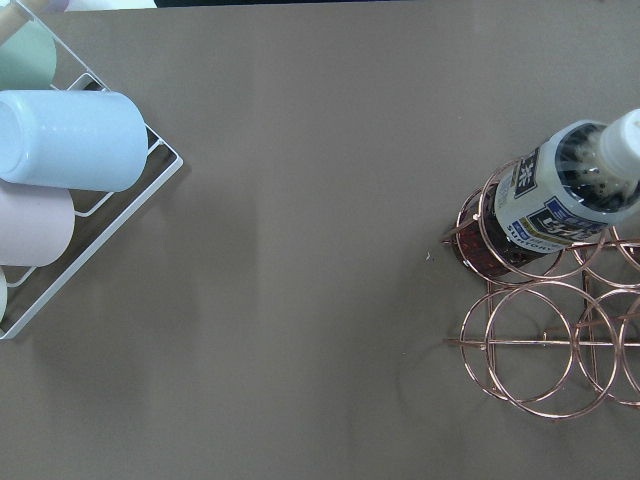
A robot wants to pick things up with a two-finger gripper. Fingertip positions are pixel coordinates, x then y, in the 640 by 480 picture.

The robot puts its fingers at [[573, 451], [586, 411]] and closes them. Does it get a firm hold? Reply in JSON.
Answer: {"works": false, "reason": "finger_hits_object"}

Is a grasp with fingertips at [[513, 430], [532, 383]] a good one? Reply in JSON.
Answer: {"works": true}

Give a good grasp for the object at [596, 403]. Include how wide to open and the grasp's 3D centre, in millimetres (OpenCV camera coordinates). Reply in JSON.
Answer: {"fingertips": [[518, 422], [530, 393]], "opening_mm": 27, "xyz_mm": [172, 140, 394]}

